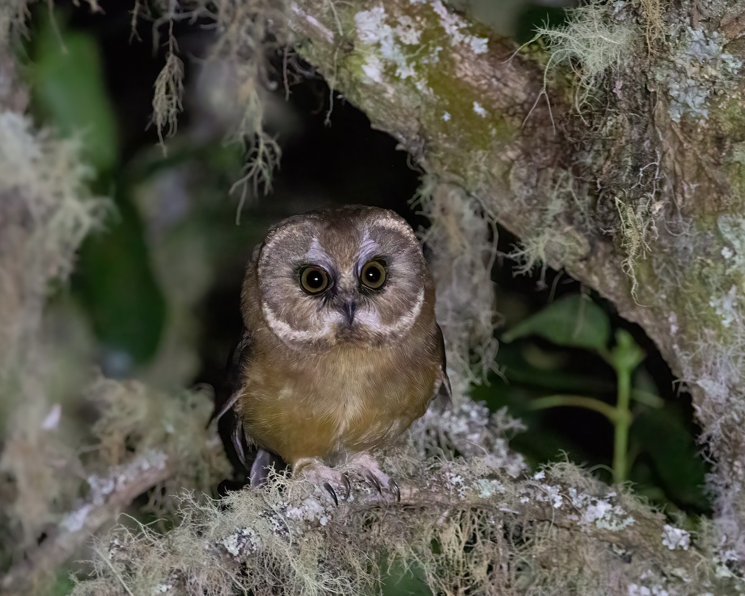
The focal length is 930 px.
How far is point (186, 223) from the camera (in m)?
0.52
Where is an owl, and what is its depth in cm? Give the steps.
Position in the image: (334, 346)
Opposite edges: (303, 476), (365, 208)
Size in pixels = √((365 − 303)² + (476 − 208)²) = 275 px
Real size ≈ 15.5 cm
Distance = focal length × real size ÷ size in pixels = 930 × 15.5 ÷ 275 = 52.4 cm
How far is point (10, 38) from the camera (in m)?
0.45
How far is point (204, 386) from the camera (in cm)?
56.7
